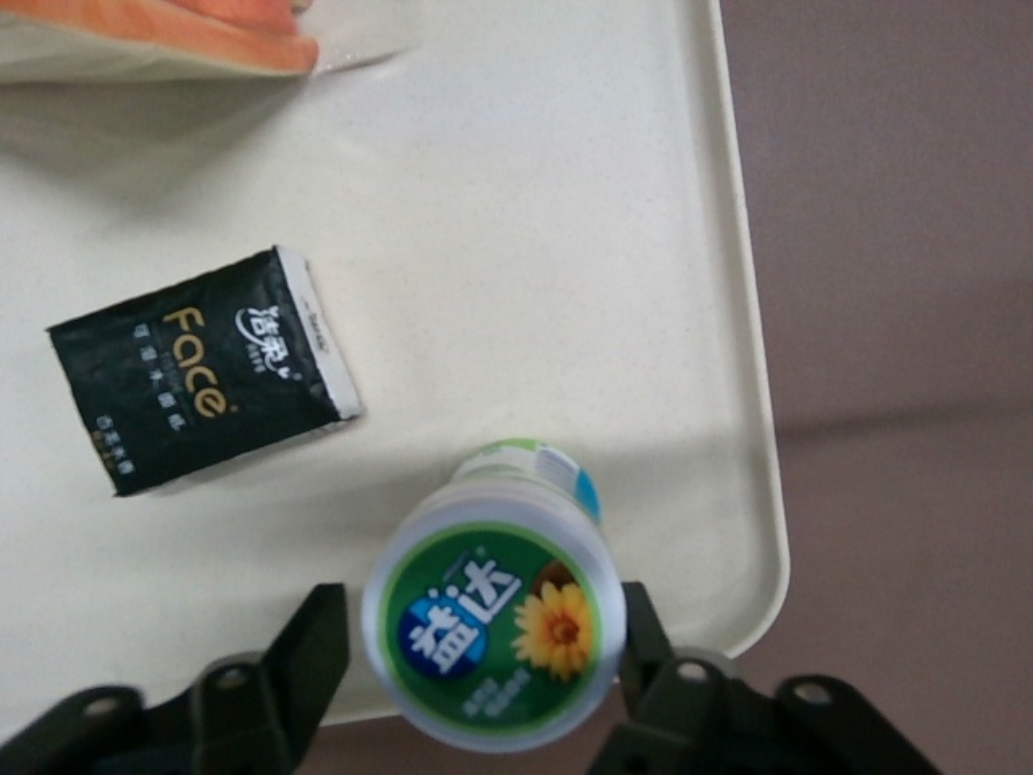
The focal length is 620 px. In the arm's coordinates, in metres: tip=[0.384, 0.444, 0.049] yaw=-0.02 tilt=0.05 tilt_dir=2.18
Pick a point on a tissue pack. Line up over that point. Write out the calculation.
Tissue pack: at (202, 372)
Spot straight below the gripper: (484, 602)
Gap right in the picture ≈ -0.081 m
Gap up in the picture ≈ 0.057 m
Picture right, in the arm's axes = (cos(yaw), sin(yaw)) = (cos(-0.02), sin(-0.02)) = (1.000, -0.020)
Picture up, in the arm's axes = (-sin(yaw), cos(yaw)) = (0.020, 1.000)
Move = gap right × picture right + gap up × picture up = -0.081 × (1.000, -0.020) + 0.057 × (0.020, 1.000) = (-0.080, 0.059) m
New position = tip + move = (0.384, 0.444) + (-0.080, 0.059) = (0.304, 0.503) m
Distance to move = √((-0.080)² + 0.059²) = 0.099 m
Already lined up (within 0.02 m)? 0.099 ≥ 0.02, so no
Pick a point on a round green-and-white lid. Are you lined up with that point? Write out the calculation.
Round green-and-white lid: at (489, 625)
Spot straight below the gripper: (484, 602)
Gap right in the picture ≈ 0.004 m
Gap up in the picture ≈ 0.005 m (measured in the arm's xy plane; from this camera angle, the point appears below the landing spot)
Picture right, in the arm's axes = (cos(yaw), sin(yaw)) = (cos(-0.02), sin(-0.02)) = (1.000, -0.020)
Picture up, in the arm's axes = (-sin(yaw), cos(yaw)) = (0.020, 1.000)
Move = gap right × picture right + gap up × picture up = 0.004 × (1.000, -0.020) + 0.005 × (0.020, 1.000) = (0.004, 0.005) m
New position = tip + move = (0.384, 0.444) + (0.004, 0.005) = (0.388, 0.449) m
Distance to move = √(0.004² + 0.005²) = 0.006 m
Lined up (within 0.02 m)? 0.006 < 0.02, so yes
